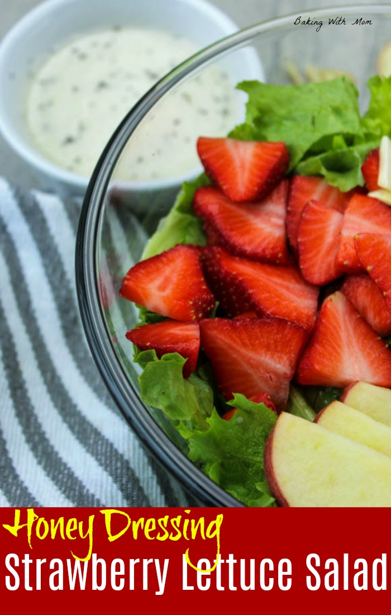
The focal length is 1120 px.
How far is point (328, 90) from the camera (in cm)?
38.1
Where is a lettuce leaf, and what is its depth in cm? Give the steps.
Position in the image: (300, 114)
Opposite edges: (233, 130), (358, 110)
Span in pixels = √((358 − 233)² + (130 − 110)²) = 127 px
Physical span ≈ 4.2 cm
Distance = focal length × physical span ÷ span in pixels = 1120 × 4.2 ÷ 127 = 37.0 cm
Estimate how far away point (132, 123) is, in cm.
36.0
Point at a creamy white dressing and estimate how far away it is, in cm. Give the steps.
Position in the image: (109, 95)
Opposite edges: (26, 100), (234, 103)
Span in pixels = √((234 − 26)² + (103 − 100)²) = 208 px
Physical span ≈ 8.9 cm
Distance = focal length × physical span ÷ span in pixels = 1120 × 8.9 ÷ 208 = 47.9 cm
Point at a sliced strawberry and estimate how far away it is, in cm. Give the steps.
Position in the image: (260, 288)
Opposite edges: (203, 265), (315, 308)
Span in pixels = √((315 − 203)² + (308 − 265)²) = 120 px
Physical span ≈ 3.7 cm
Distance = focal length × physical span ÷ span in pixels = 1120 × 3.7 ÷ 120 = 34.5 cm
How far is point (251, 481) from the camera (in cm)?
31.8
